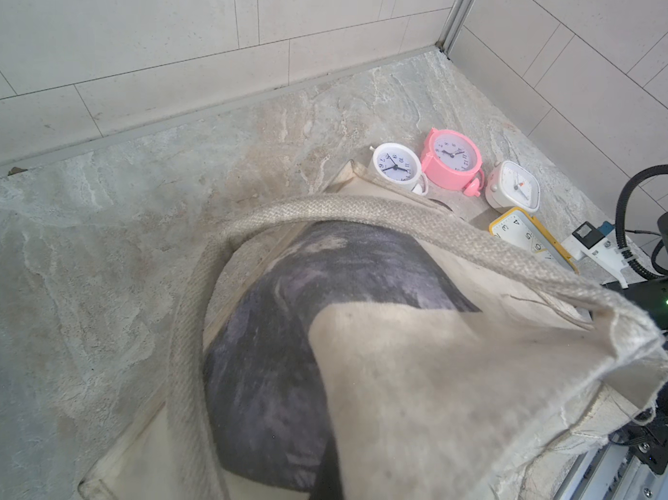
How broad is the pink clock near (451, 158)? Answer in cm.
11.0 cm
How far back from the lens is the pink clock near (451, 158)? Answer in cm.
59.0 cm
